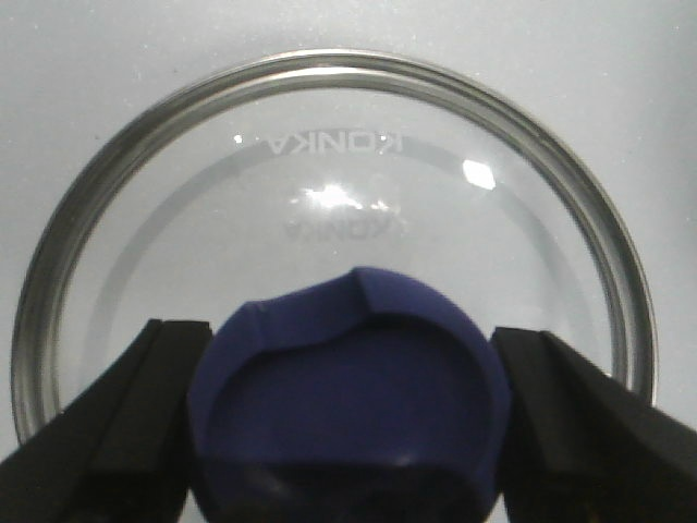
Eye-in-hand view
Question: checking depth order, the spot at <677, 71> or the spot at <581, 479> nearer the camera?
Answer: The spot at <581, 479>.

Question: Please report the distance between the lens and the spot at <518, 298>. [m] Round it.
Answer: Looks like 0.18 m.

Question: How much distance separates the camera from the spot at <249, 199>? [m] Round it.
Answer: Its depth is about 0.17 m.

